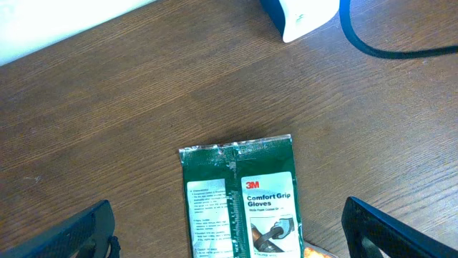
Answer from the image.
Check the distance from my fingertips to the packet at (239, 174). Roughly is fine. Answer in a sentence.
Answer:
I estimate 19cm.
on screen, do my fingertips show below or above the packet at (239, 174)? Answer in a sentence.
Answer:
The fingertips appear below the packet at (239, 174) in the photo.
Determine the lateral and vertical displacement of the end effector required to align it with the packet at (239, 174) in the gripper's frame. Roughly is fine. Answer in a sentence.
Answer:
Shift 1cm to the right and 10cm down.
